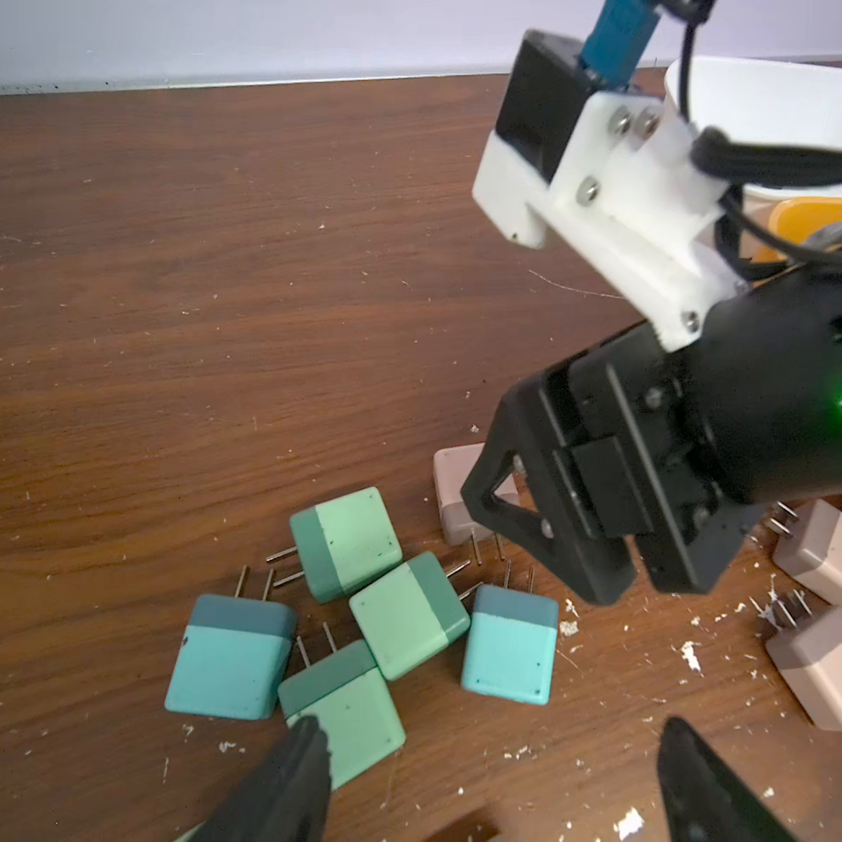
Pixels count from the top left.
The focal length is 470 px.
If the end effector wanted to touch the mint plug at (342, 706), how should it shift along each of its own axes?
61 millimeters to the left, 92 millimeters down, 74 millimeters forward
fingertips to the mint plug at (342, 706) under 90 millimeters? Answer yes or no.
no
